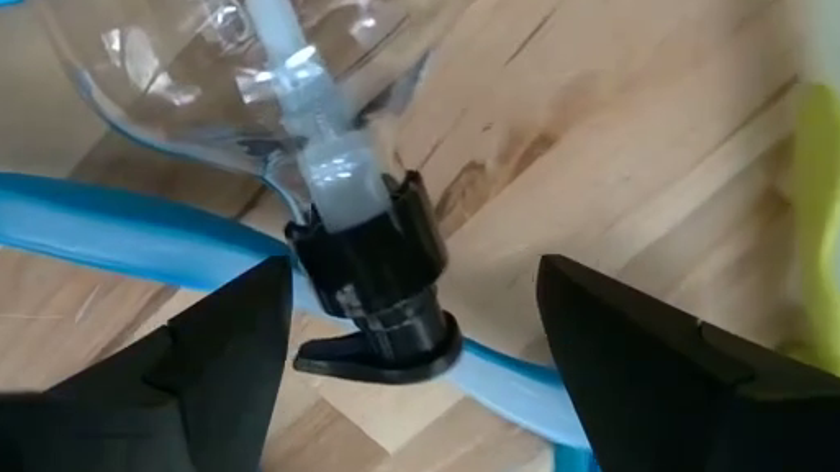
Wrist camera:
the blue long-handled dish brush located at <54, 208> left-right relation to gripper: left
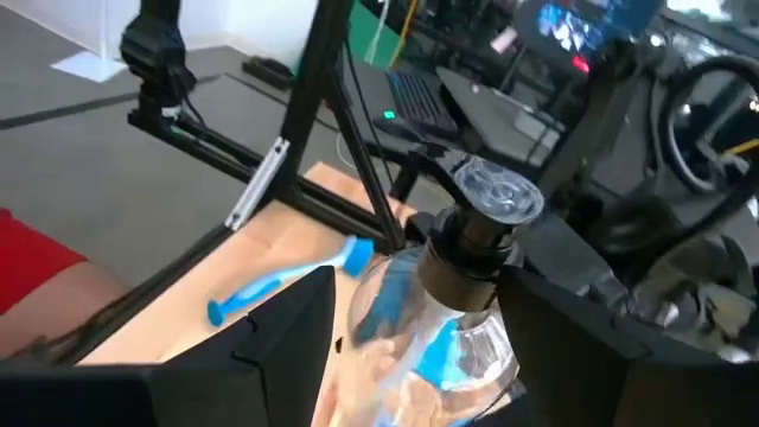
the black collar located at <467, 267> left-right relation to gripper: right
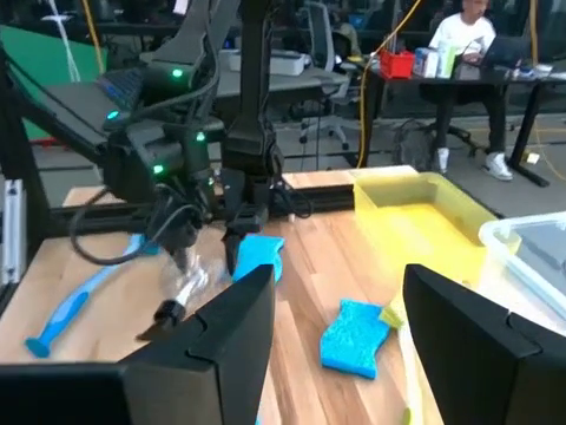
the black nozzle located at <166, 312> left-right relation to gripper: left
